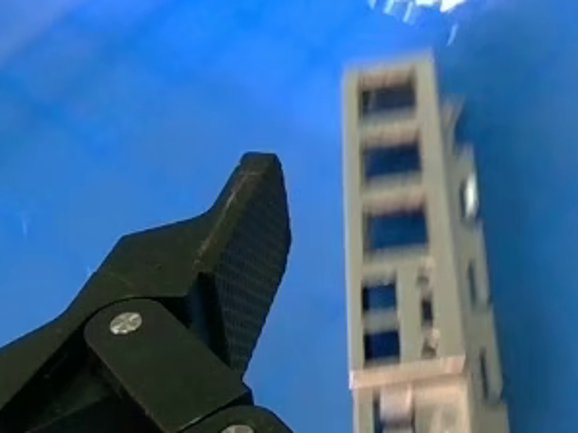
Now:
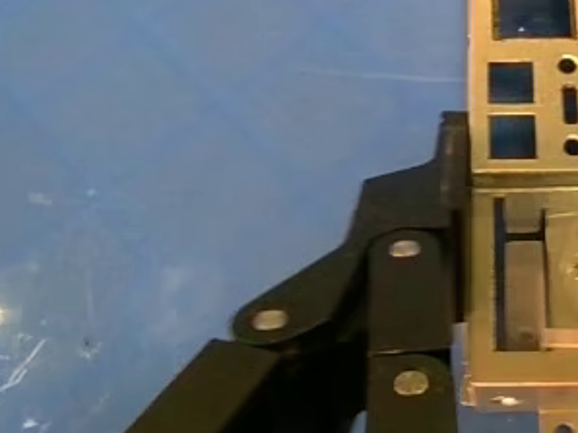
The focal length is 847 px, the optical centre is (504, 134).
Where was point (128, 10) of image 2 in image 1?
[79, 258]
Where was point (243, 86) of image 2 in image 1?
hidden
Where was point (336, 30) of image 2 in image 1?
hidden
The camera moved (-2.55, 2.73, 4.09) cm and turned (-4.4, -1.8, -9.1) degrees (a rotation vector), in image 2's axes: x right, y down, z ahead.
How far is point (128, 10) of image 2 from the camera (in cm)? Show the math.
In image 1: (79, 258)
Lens distortion: small
Corrected for the turn = (79, 258) rotated by (4.4, 1.8, 9.1) degrees = (105, 126)
Disparity in y = 126 - 10 = 116 px
Pixels from centre = 126 - 134 = -8 px
Depth = (focal length × move down - pixels from centre × move ahead) / disparity = (847 × 2.73 - (-8) × 4.09) / 116 = (2312.31 - (-32.72)) / 116 = 2345.03 / 116 = 20.2 cm
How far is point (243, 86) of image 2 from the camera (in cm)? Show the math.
In image 1: hidden, so can't triangulate
Depth ≈ 19.1 cm
